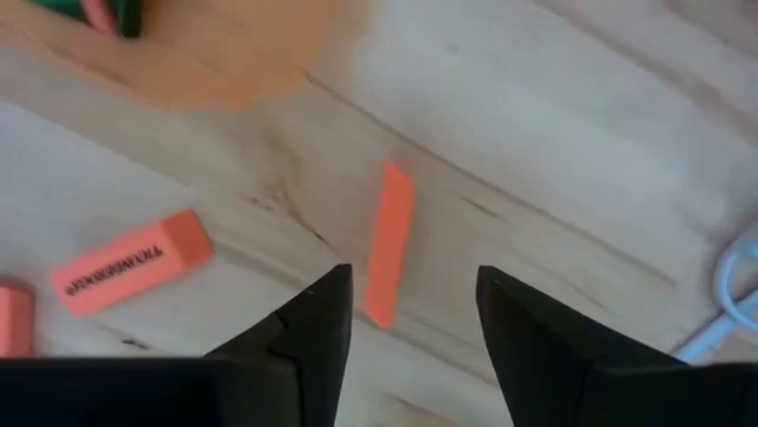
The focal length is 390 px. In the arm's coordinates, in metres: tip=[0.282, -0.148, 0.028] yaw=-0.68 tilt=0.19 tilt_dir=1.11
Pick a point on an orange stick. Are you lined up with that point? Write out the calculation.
Orange stick: at (396, 203)
Spot straight below the gripper: (410, 243)
Gap right in the picture ≈ -0.006 m
Gap up in the picture ≈ 0.016 m
Picture right, in the arm's axes = (cos(yaw), sin(yaw)) = (cos(-0.68), sin(-0.68)) = (0.778, -0.629)
Picture up, in the arm's axes = (-sin(yaw), cos(yaw)) = (0.629, 0.778)
Move = gap right × picture right + gap up × picture up = -0.006 × (0.778, -0.629) + 0.016 × (0.629, 0.778) = (0.005, 0.016) m
Goal = tip + move = (0.282, -0.148) + (0.005, 0.016) = (0.287, -0.132) m
Length of the move = √(0.005² + 0.016²) = 0.017 m
Lined up (within 0.02 m)? 0.017 < 0.02, so yes
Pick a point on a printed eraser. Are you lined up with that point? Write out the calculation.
Printed eraser: at (151, 255)
Spot straight below the gripper: (410, 243)
Gap right in the picture ≈ -0.099 m
Gap up in the picture ≈ -0.004 m
Picture right, in the arm's axes = (cos(yaw), sin(yaw)) = (cos(-0.68), sin(-0.68)) = (0.778, -0.629)
Picture up, in the arm's axes = (-sin(yaw), cos(yaw)) = (0.629, 0.778)
Move = gap right × picture right + gap up × picture up = -0.099 × (0.778, -0.629) + (-0.004) × (0.629, 0.778) = (-0.080, 0.059) m
Goal = tip + move = (0.282, -0.148) + (-0.080, 0.059) = (0.202, -0.089) m
Length of the move = √((-0.080)² + 0.059²) = 0.099 m
Lined up (within 0.02 m)? 0.099 ≥ 0.02, so no
